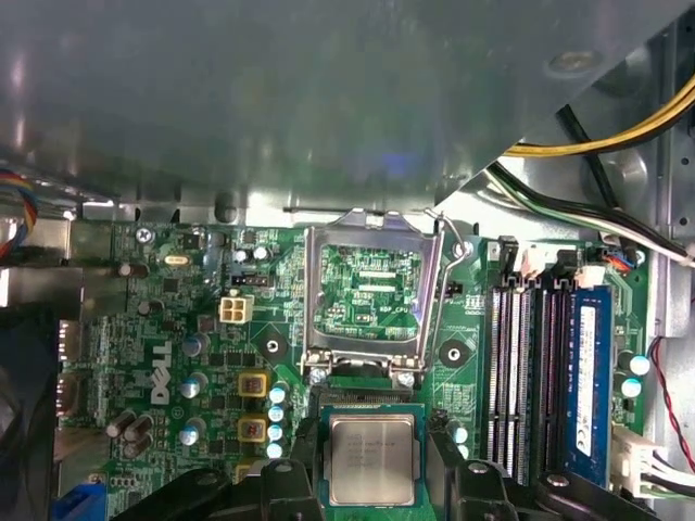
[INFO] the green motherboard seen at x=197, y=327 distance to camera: 0.180 metres.
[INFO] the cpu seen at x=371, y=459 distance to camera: 0.150 metres.
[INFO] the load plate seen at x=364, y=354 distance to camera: 0.175 metres.
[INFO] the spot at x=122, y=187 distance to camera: 0.152 metres.
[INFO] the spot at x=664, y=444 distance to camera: 0.183 metres.
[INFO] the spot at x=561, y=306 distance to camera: 0.170 metres.
